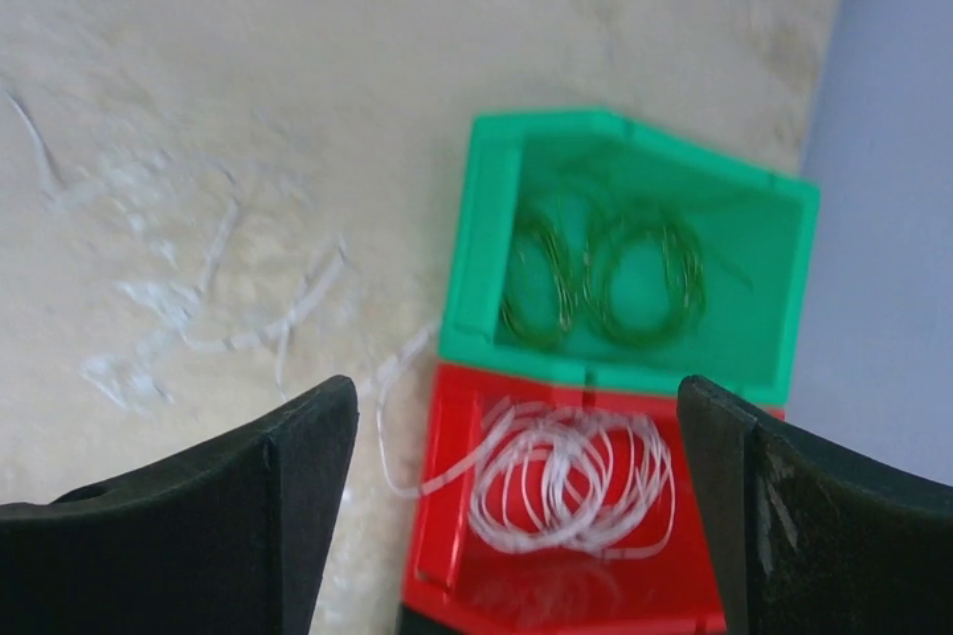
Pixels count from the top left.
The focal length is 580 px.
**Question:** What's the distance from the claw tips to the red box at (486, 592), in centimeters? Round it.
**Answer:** About 18 cm.

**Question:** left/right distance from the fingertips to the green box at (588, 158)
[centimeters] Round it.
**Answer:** Estimate: 3 cm right.

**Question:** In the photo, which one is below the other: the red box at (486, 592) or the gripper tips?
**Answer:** In the photo, the red box at (486, 592) is below the gripper tips.

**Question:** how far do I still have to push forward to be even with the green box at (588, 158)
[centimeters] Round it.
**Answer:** Close to 16 cm.

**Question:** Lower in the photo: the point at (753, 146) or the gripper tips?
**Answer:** In the photo, the gripper tips appear lower than the point at (753, 146).

